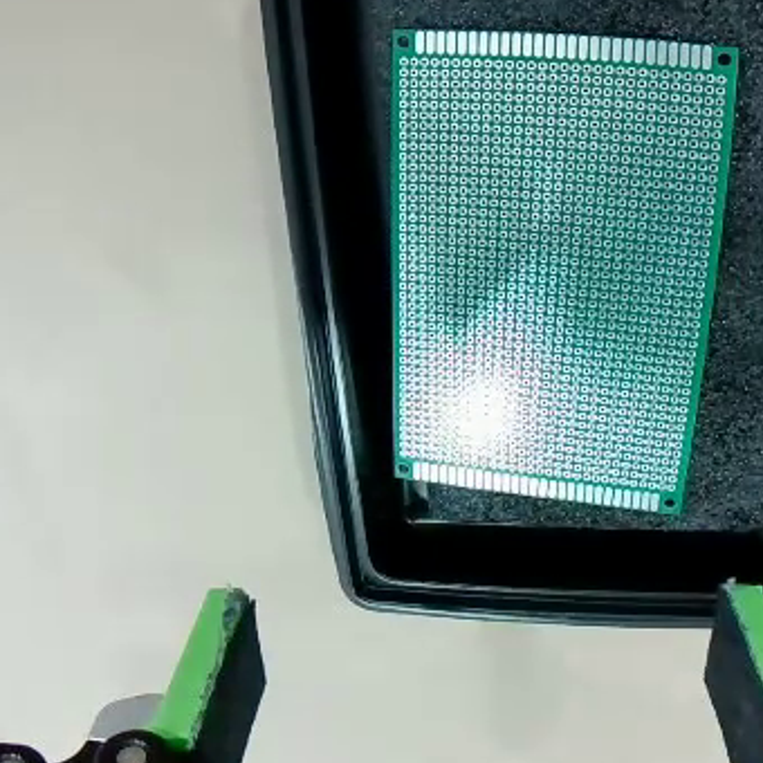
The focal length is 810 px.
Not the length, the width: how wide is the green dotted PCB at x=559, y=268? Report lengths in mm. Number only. 81
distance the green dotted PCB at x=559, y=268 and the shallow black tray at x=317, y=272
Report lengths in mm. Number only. 59
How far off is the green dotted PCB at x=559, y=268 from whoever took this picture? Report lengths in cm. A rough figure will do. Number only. 20
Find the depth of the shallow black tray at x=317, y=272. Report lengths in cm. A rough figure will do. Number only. 19
